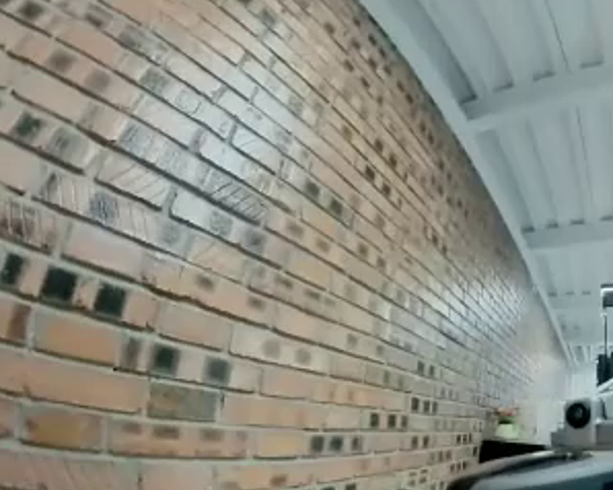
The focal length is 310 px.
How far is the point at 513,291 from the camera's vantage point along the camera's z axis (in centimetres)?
194.4

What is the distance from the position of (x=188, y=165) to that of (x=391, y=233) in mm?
617

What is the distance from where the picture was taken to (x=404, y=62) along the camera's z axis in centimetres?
132.0

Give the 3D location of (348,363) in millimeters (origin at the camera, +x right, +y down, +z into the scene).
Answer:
(95, 287, 726)

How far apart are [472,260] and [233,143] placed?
49.13 inches

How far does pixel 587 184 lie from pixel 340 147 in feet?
8.459

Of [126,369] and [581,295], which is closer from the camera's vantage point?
[126,369]

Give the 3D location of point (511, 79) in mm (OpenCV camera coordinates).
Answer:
(1187, -1160, 1719)

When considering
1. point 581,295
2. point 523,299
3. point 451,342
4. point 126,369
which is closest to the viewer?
point 126,369

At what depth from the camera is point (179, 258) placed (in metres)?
0.544

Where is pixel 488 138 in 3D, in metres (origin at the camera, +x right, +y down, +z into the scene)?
(1.286, -0.879, 2.132)

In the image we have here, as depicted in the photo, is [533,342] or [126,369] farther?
[533,342]

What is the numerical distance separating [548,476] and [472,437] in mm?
1463

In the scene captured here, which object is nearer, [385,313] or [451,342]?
[385,313]

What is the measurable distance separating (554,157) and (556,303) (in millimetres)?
2282

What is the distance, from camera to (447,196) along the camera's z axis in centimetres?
134.9

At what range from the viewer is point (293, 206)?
0.733 m

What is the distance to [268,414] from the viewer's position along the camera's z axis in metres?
0.555

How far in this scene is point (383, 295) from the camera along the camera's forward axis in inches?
34.69

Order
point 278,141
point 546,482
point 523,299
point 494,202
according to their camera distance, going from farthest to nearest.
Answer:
point 523,299
point 494,202
point 278,141
point 546,482

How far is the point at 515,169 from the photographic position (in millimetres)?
2286

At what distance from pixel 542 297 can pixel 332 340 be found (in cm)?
340.9

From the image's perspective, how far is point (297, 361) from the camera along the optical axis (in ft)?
2.070
